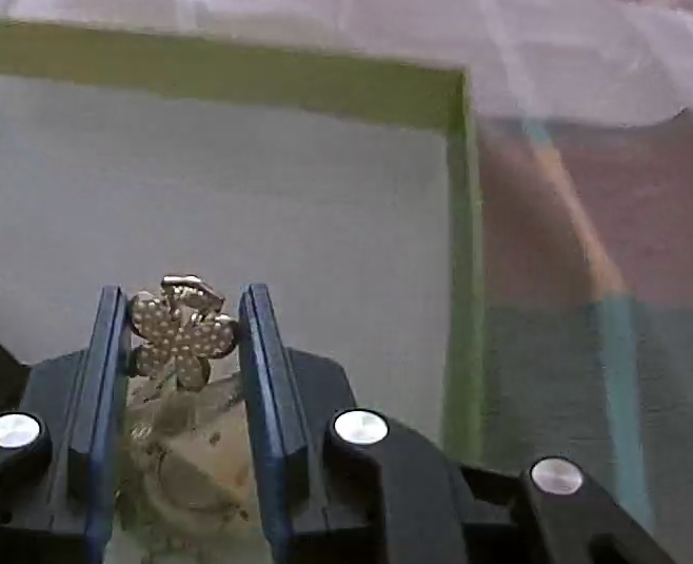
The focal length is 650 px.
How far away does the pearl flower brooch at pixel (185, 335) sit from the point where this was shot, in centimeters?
11.8 centimeters.
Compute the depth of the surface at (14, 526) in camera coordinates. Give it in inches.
Around 2.6 inches.
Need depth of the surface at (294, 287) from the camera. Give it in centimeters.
Somewhere near 26.0 centimeters.
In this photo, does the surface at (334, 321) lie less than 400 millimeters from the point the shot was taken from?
Yes.
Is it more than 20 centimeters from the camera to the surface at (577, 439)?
Yes.
